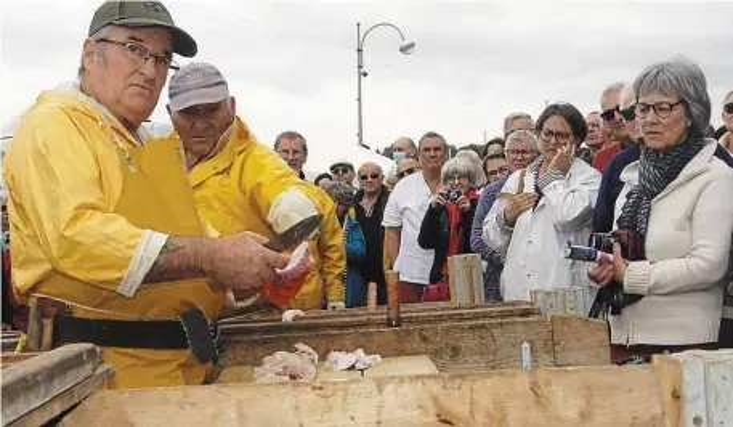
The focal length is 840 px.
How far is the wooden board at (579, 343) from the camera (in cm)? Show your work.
Endpoints: (552, 340), (609, 340)
Actual span ~ 22.6 cm
Span in pixels = 609 - 552 = 57 px
Depth = focal length * actual span / span in pixels = 840 * 22.6 / 57 = 333.1 cm
